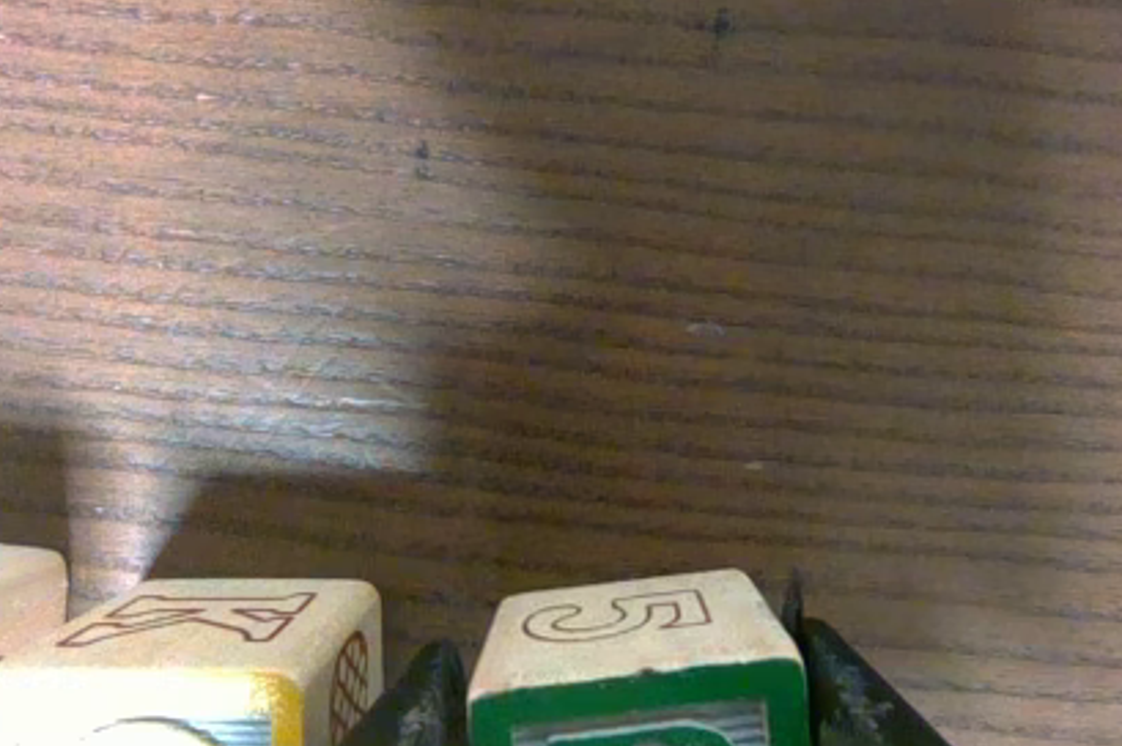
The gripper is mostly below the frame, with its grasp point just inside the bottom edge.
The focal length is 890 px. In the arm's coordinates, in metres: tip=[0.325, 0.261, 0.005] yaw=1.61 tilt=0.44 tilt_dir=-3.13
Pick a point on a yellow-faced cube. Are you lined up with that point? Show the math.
Yellow-faced cube: pixel (179, 719)
Going straight down, the gripper lands at: (606, 714)
Error right in the image ≈ -0.038 m
Error up in the image ≈ 0.005 m
Image right, in the arm's axes = (cos(yaw), sin(yaw)) = (cos(1.61), sin(1.61)) = (-0.039, 0.999)
Image up, in the arm's axes = (-sin(yaw), cos(yaw)) = (-0.999, -0.039)
Move = error right · image right + error up · image up = -0.038 · (-0.039, 0.999) + 0.005 · (-0.999, -0.039) = (-0.004, -0.038) m
Target = tip + move = (0.325, 0.261) + (-0.004, -0.038) = (0.321, 0.223) m
Length of the move = √((-0.004)² + (-0.038)²) = 0.038 m
Lined up (within 0.02 m)? 0.038 ≥ 0.02, so no
